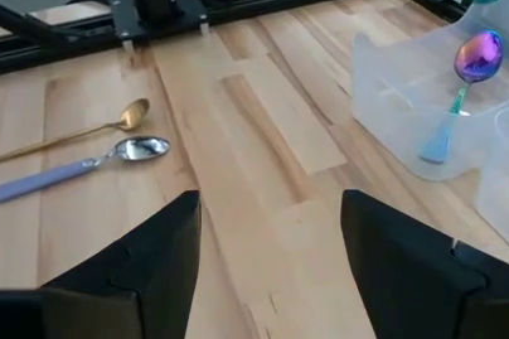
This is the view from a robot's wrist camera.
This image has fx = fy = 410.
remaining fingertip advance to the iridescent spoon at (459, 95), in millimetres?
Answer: About 299 mm, forward only.
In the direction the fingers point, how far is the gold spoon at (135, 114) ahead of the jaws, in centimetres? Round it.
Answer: 30 cm.
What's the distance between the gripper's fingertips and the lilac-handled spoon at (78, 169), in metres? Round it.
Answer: About 0.31 m.
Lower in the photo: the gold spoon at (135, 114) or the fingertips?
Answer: In the photo, the fingertips appear lower than the gold spoon at (135, 114).
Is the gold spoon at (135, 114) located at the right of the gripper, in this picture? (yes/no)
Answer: No.
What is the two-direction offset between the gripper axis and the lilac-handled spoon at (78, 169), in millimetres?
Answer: It's 159 mm to the left and 106 mm down.
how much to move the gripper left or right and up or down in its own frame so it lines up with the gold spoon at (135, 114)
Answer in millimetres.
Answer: The sideways and vertical offset from the gripper's axis to the gold spoon at (135, 114) is 117 mm to the left and 71 mm down.
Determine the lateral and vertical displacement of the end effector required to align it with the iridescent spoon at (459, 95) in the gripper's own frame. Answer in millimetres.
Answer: To line the gripper up with the iridescent spoon at (459, 95) in its own frame, it should move 208 mm to the right and 49 mm down.
